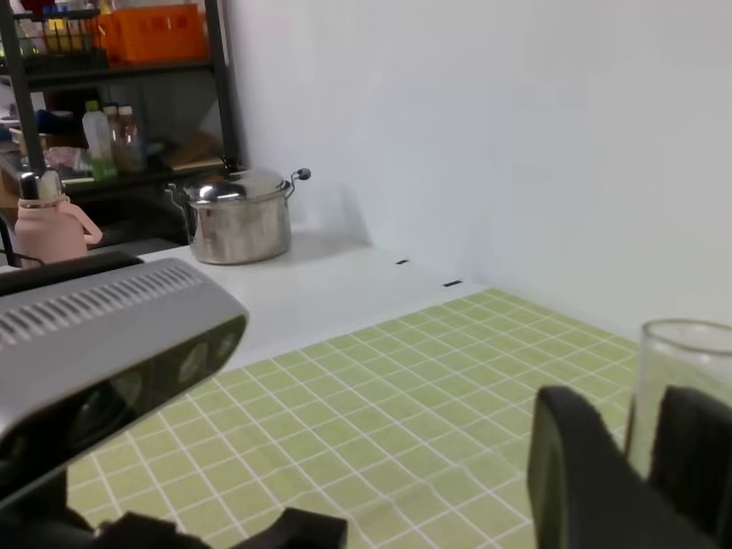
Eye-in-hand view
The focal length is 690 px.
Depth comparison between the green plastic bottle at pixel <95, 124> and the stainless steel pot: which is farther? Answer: the green plastic bottle
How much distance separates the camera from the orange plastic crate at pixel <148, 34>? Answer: 1701 mm
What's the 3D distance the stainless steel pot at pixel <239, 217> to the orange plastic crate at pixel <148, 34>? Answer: 714 mm
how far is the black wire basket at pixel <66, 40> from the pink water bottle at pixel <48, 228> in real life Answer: 835 mm
